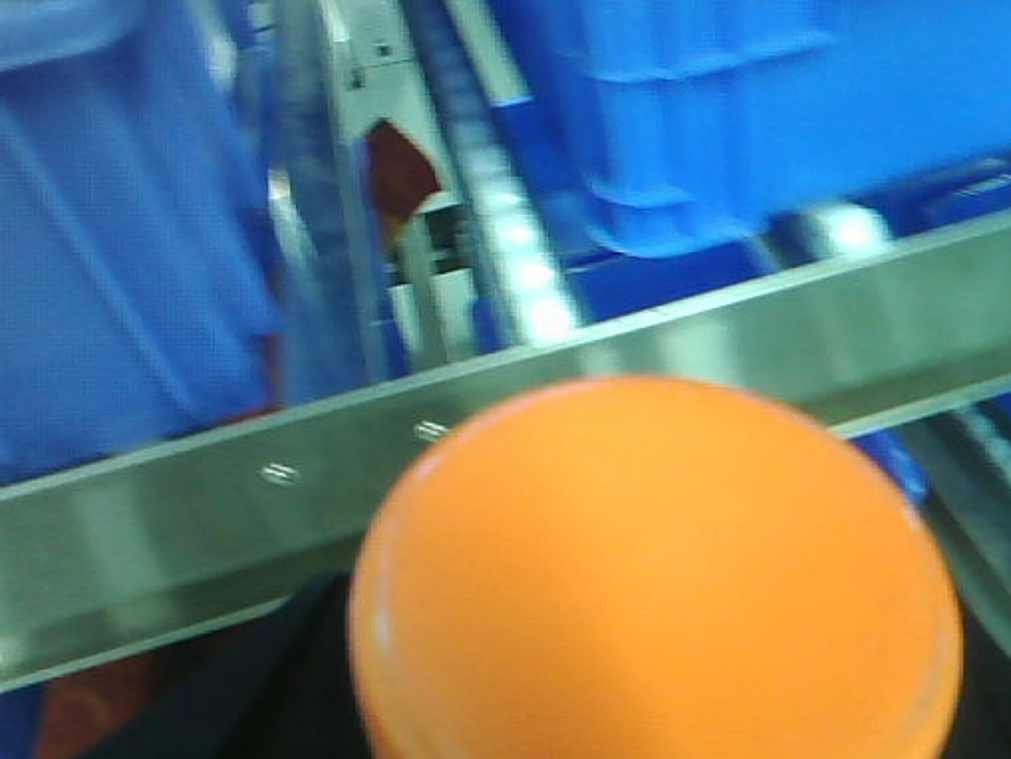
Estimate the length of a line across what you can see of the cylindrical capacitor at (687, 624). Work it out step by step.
Physical size ≈ 4.8 cm
Opposite edges: (348, 624), (962, 624)
Size in pixels = 962 − 348 = 614 px
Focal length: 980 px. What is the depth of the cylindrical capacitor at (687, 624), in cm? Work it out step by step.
Distance from the camera = focal length × physical size ÷ size in pixels = 980 × 4.8 ÷ 614 = 7.7 cm
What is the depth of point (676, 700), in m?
0.071
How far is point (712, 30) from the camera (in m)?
0.387
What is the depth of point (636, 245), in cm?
43.7
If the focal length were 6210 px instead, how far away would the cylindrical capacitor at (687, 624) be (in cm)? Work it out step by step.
Distance from the camera = focal length × physical size ÷ size in pixels = 6210 × 4.8 ÷ 614 = 48.5 cm
